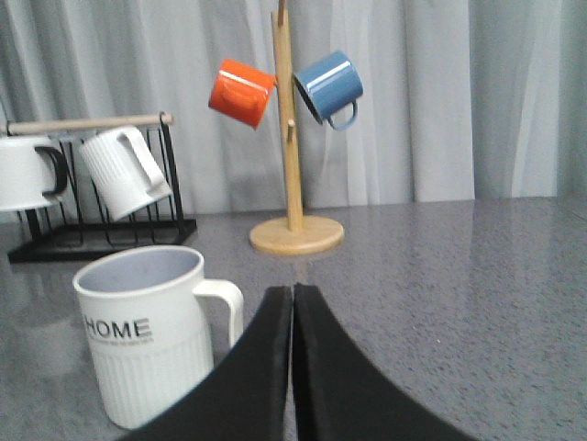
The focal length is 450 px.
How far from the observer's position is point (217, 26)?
0.735 m

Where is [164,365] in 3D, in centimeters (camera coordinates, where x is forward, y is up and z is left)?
(28.3, -9.7, 7.8)

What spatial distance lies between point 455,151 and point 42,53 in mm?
713

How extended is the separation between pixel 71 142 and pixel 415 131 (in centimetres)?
51.9

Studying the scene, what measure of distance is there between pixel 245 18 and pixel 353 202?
1.132 ft

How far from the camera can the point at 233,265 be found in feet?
1.824

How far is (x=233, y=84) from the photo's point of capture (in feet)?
1.816

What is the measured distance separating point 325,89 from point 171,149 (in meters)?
0.234

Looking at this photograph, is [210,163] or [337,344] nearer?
[337,344]

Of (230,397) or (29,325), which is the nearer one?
(230,397)

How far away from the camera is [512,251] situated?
538 millimetres

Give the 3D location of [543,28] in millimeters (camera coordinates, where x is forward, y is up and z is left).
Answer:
(655, 261, -363)

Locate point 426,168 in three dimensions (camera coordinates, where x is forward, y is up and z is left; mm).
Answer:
(745, 68, -224)

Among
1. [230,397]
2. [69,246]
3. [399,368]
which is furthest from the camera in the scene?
[69,246]

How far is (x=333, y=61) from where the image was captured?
22.54 inches

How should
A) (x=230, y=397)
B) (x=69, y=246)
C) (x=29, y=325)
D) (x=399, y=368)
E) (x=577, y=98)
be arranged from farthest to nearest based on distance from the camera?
(x=577, y=98) → (x=69, y=246) → (x=29, y=325) → (x=399, y=368) → (x=230, y=397)

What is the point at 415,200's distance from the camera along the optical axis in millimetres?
769

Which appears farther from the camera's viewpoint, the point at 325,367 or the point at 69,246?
the point at 69,246

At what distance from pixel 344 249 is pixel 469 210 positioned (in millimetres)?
236

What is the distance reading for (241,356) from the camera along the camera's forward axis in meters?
0.080

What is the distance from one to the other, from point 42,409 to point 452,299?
35.2 cm

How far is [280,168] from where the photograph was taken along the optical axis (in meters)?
0.774

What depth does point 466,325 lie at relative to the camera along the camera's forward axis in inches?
15.29
